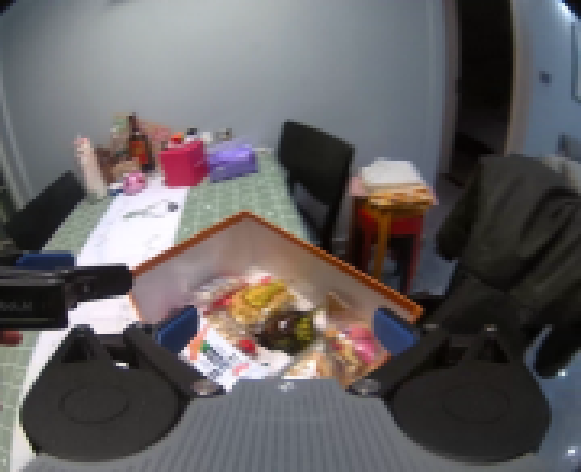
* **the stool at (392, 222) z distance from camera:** 96.1 cm
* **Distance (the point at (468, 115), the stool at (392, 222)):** 224.0 cm
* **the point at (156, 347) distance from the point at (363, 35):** 122.3 cm
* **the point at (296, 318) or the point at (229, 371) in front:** The point at (229, 371)
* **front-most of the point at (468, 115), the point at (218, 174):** The point at (218, 174)
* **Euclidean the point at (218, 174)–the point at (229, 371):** 63.7 cm
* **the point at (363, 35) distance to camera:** 83.8 cm
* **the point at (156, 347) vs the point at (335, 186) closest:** The point at (156, 347)
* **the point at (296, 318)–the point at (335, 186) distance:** 39.1 cm
